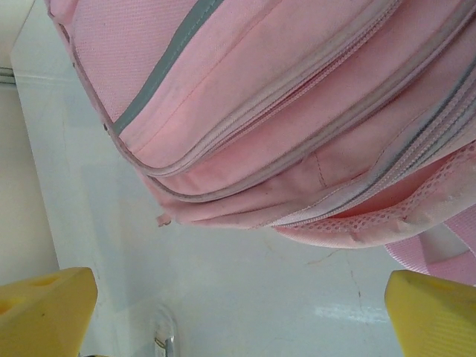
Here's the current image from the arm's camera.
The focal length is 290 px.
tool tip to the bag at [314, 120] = 9 centimetres
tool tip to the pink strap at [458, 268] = 15 centimetres
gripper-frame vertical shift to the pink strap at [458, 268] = 5 centimetres down
